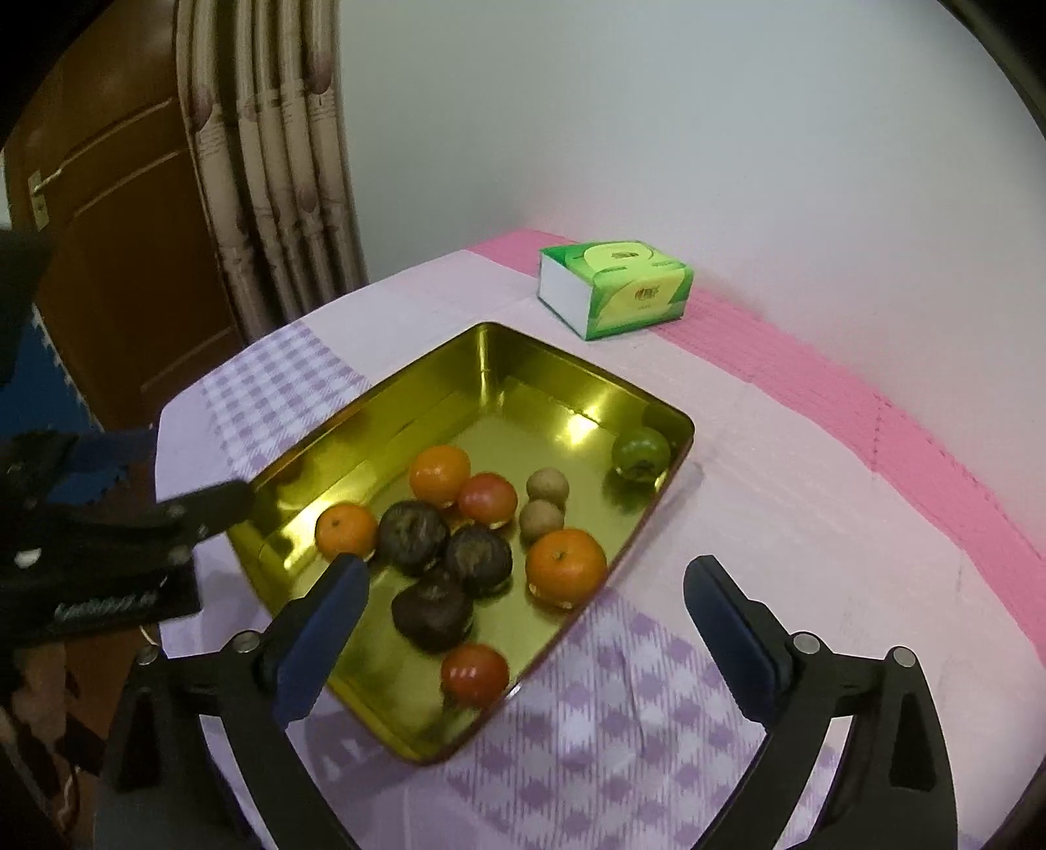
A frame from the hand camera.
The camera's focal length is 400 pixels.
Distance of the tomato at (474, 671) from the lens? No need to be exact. 15 cm.
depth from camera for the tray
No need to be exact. 30 cm.
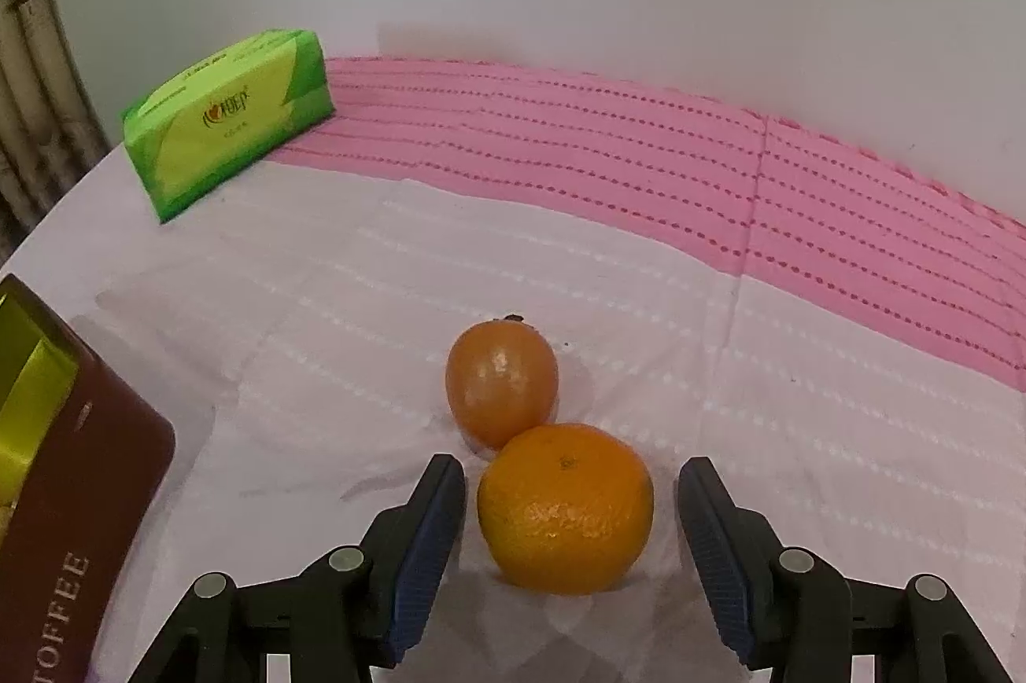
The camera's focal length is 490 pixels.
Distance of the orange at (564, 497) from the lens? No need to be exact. 9 cm.
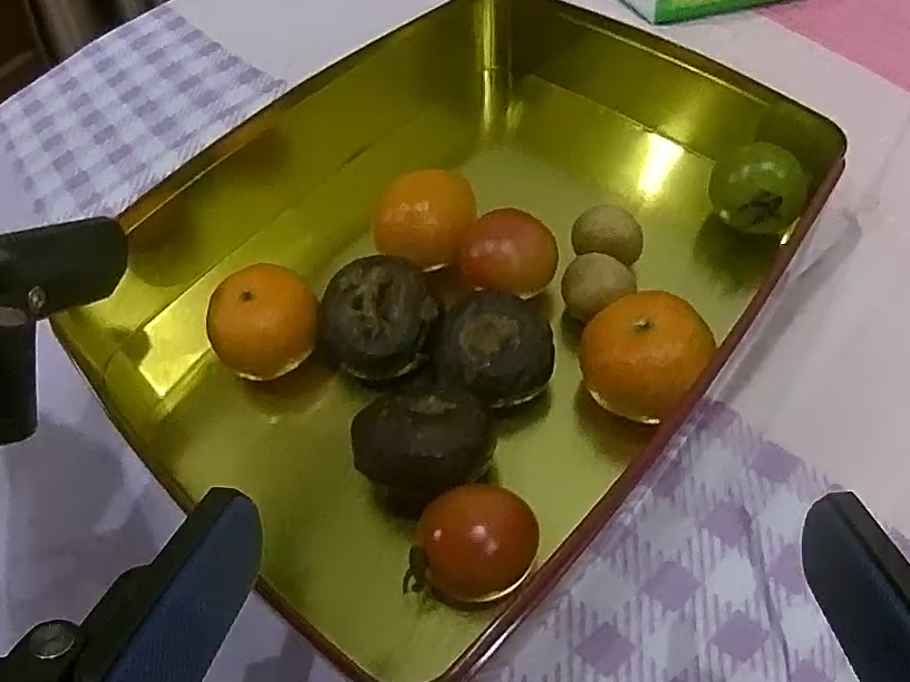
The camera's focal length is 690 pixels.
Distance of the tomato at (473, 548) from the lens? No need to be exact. 16 cm.
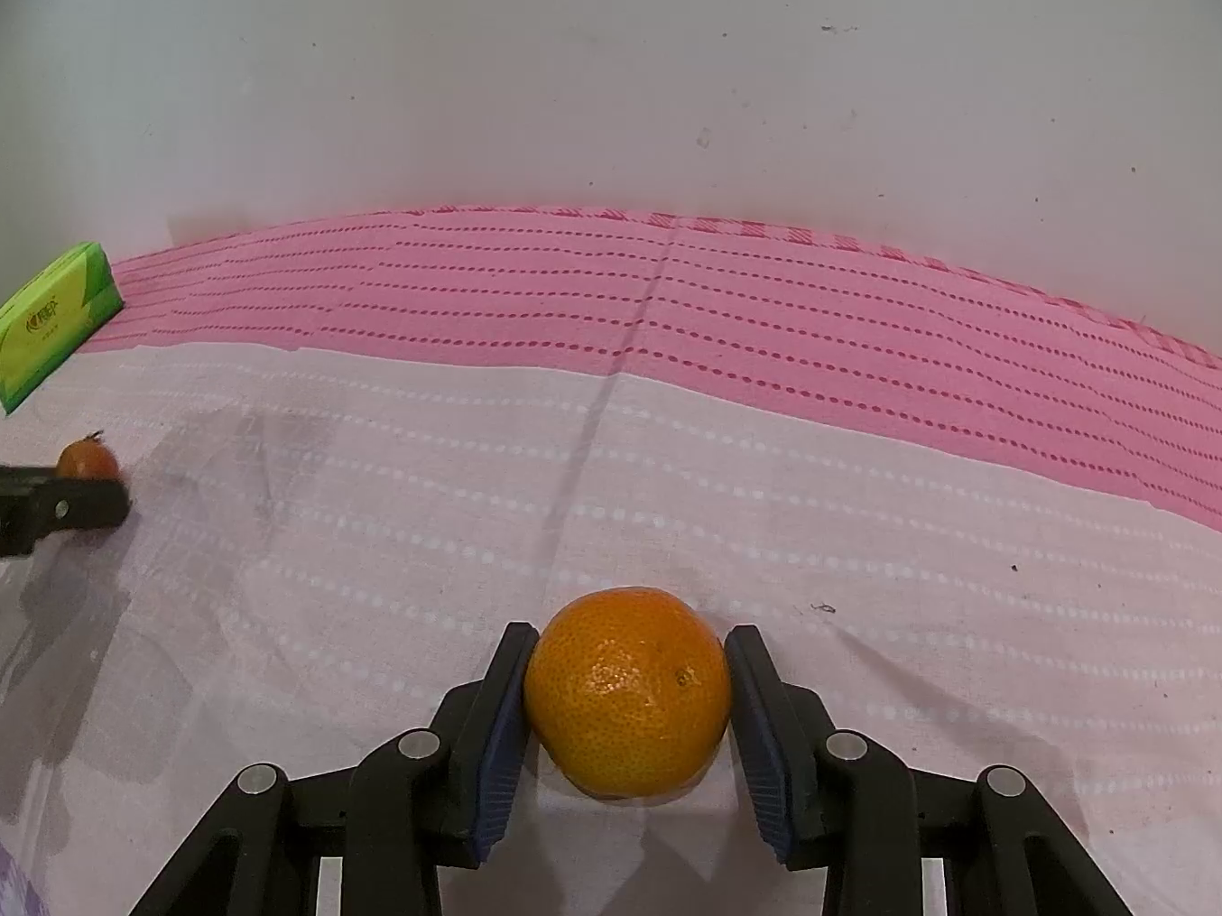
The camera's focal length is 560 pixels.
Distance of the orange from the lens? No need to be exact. 9 cm.
